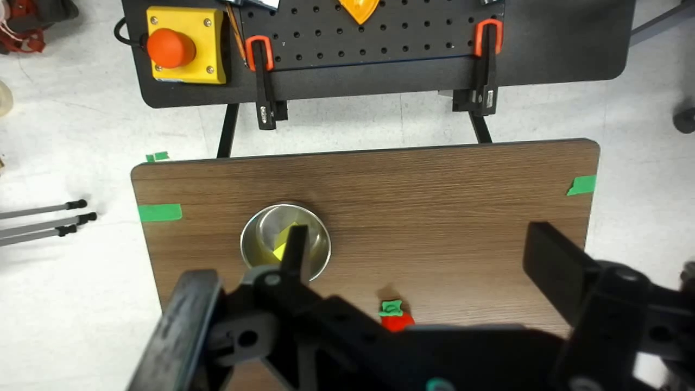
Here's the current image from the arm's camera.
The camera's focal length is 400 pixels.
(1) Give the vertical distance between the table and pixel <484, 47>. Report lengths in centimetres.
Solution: 3.1 cm
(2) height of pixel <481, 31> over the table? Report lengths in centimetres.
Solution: 2.7 cm
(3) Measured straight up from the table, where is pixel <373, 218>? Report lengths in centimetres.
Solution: 0.0 cm
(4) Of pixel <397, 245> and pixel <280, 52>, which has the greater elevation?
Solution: pixel <280, 52>
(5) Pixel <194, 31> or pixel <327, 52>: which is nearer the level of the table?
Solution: pixel <327, 52>
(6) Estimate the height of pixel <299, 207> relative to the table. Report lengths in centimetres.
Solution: 1.8 cm
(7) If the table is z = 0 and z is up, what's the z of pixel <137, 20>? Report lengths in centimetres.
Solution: 1.5 cm
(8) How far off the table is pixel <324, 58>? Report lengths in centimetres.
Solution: 2.1 cm
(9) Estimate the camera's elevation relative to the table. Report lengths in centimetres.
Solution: 52.1 cm
